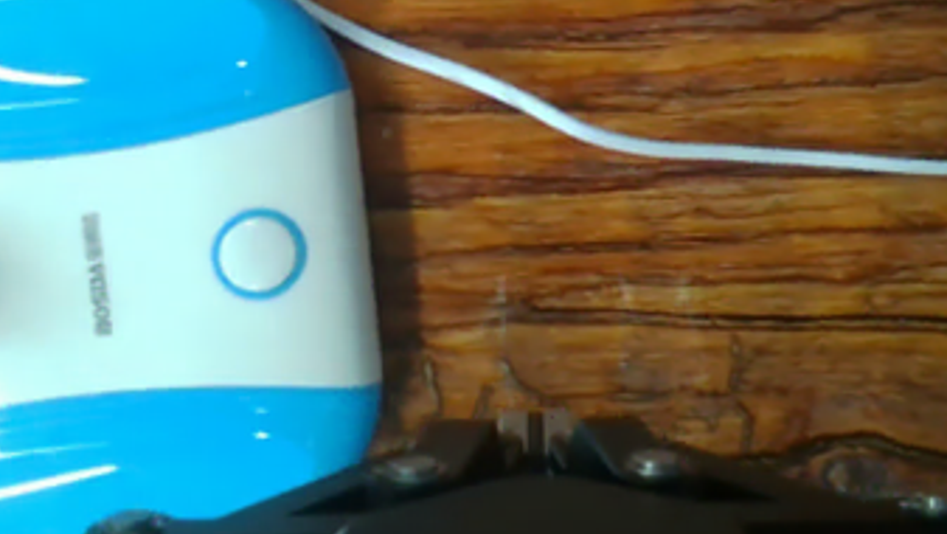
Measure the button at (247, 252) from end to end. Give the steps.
Physical size: about 2.5 cm
Edges: (214, 252), (304, 252)
Size in pixels = 304 - 214 = 90 px
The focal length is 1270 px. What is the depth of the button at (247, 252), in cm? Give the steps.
Distance = focal length * physical size / size in pixels = 1270 * 2.5 / 90 = 35.3 cm
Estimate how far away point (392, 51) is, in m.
0.390
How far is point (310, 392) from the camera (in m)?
0.367
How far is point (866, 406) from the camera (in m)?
0.391
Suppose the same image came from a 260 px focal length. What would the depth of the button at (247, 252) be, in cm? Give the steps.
Distance = focal length * physical size / size in pixels = 260 * 2.5 / 90 = 7.2 cm
